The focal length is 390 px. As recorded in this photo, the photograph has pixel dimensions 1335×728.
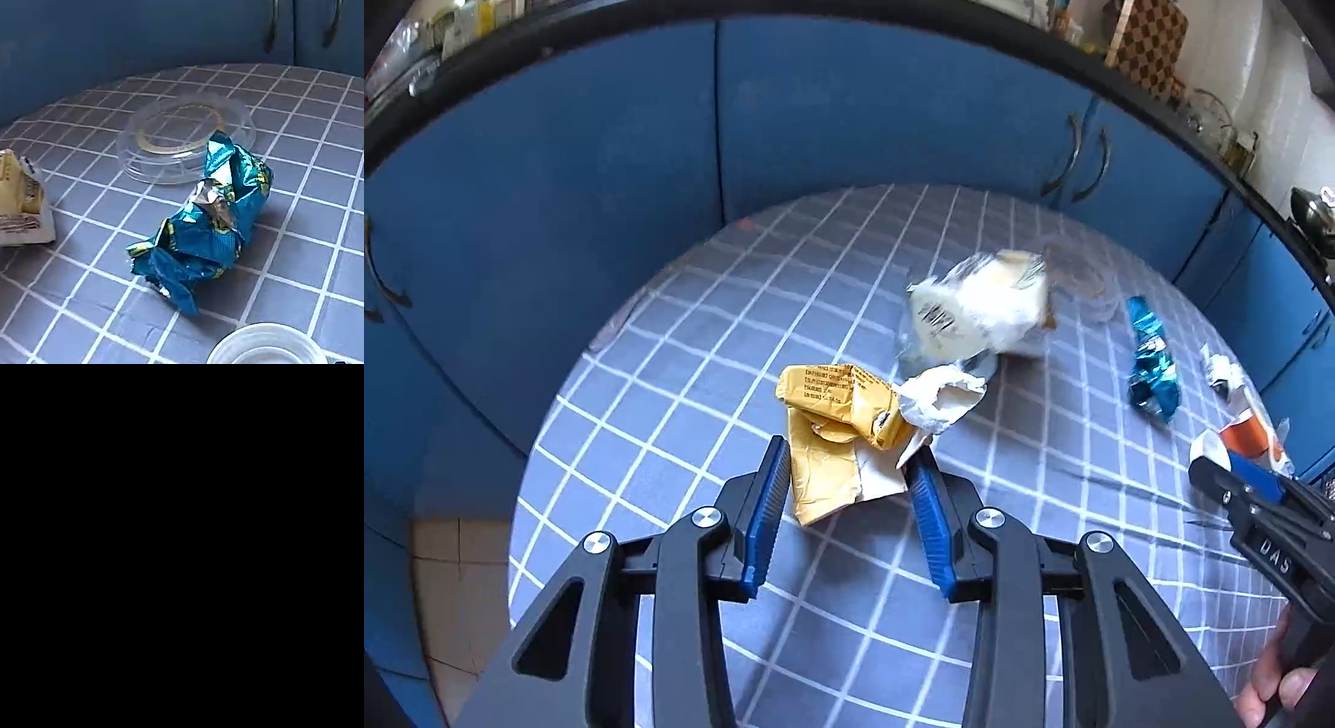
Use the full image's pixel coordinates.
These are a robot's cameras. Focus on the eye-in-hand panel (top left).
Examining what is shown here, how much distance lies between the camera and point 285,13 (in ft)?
1.151

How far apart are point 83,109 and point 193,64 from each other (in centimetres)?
11.5

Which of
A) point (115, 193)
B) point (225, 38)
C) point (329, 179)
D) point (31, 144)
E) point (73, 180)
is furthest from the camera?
point (225, 38)

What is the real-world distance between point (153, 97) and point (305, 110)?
122mm

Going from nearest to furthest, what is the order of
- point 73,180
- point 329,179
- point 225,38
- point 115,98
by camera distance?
point 329,179
point 73,180
point 115,98
point 225,38

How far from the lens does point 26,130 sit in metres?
0.326

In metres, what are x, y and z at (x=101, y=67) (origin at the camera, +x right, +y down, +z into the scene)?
(-0.078, -0.110, 0.352)

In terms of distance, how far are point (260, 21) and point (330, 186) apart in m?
0.227

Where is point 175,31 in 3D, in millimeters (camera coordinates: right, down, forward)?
(-12, -142, 348)

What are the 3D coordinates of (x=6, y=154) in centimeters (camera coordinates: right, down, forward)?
(-9.4, -1.9, 19.3)

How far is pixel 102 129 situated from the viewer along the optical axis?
289 millimetres

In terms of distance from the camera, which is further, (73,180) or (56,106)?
(56,106)

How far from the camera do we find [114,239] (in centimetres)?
19.5

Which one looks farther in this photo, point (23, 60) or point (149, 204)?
point (23, 60)

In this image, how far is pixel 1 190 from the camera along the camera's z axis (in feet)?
0.610

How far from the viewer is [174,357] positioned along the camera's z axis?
0.454 feet

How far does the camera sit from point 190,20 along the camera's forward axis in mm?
343

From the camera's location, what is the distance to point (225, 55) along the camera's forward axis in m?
0.370

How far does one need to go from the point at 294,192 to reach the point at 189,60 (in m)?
0.218

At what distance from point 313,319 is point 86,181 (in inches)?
6.34

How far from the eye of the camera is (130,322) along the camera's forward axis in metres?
0.155

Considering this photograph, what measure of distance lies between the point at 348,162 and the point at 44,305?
0.179 metres

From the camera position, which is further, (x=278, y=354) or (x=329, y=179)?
(x=329, y=179)
